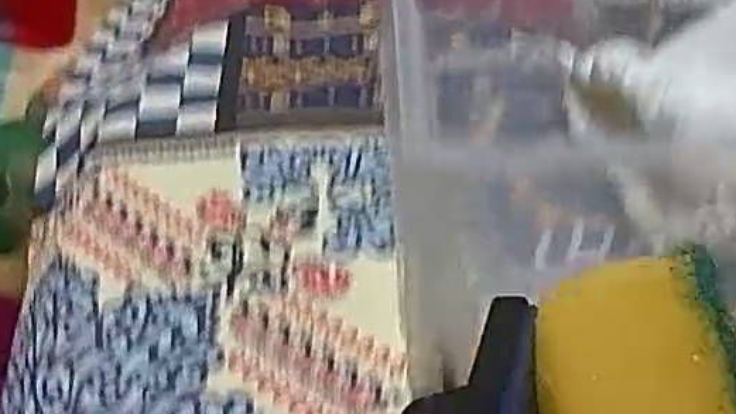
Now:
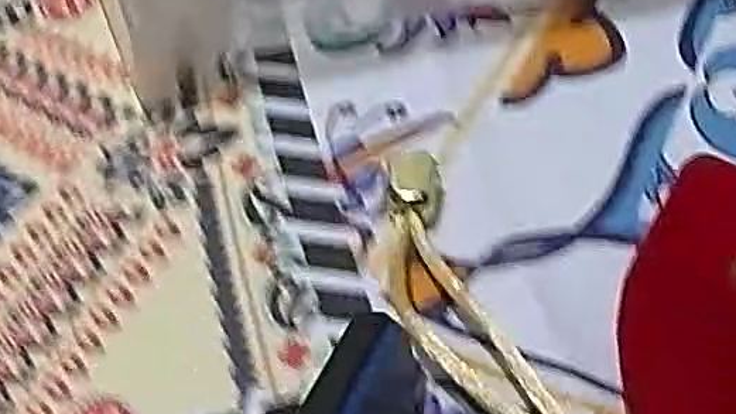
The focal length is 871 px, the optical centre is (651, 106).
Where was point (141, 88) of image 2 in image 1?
[413, 378]
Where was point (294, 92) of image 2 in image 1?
hidden
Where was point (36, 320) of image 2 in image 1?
out of view
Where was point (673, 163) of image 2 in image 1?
out of view
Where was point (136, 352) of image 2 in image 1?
out of view
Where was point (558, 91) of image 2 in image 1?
out of view
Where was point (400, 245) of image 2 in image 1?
out of view
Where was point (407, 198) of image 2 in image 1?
out of view
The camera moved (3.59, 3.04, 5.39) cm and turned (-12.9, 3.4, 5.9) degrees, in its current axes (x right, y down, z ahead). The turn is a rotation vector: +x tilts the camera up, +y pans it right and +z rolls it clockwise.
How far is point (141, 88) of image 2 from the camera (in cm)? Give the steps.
In image 1: (413, 378)
Lens distortion: too large to triangulate
Depth ≈ 15.1 cm
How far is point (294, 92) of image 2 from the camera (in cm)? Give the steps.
In image 1: hidden, so can't triangulate
Depth ≈ 16.1 cm
